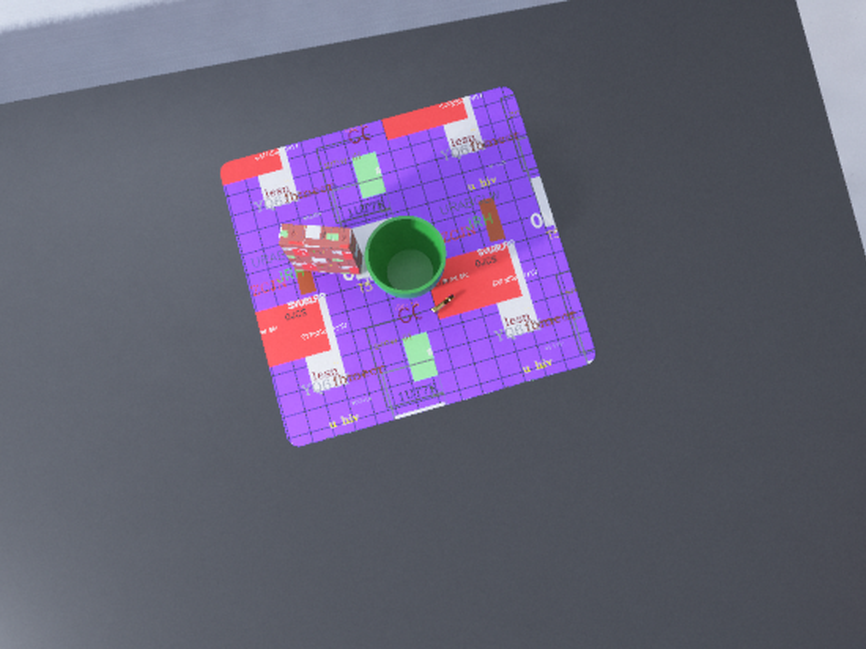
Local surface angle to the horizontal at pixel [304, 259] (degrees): 90°
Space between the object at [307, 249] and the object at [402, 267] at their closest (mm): 12 mm
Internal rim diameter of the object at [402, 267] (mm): 85 mm
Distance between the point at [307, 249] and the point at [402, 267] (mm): 132 mm
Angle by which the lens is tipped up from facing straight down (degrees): 14°
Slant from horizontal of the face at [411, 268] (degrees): 0°
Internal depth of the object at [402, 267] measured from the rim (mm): 68 mm
